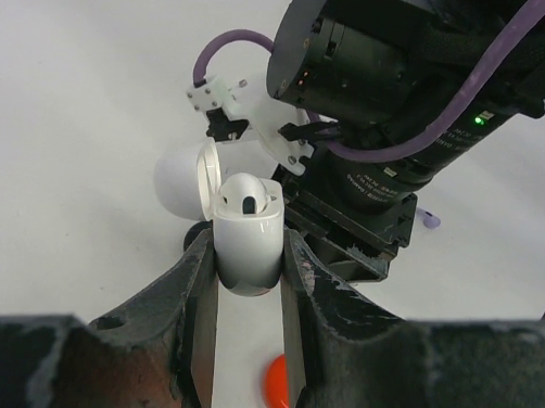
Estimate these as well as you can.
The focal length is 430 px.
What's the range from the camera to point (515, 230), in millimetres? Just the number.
479

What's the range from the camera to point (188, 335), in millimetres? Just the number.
75

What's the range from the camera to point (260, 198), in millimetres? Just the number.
116

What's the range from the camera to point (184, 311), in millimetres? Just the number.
82

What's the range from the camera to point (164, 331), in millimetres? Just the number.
67

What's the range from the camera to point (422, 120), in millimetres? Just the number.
208

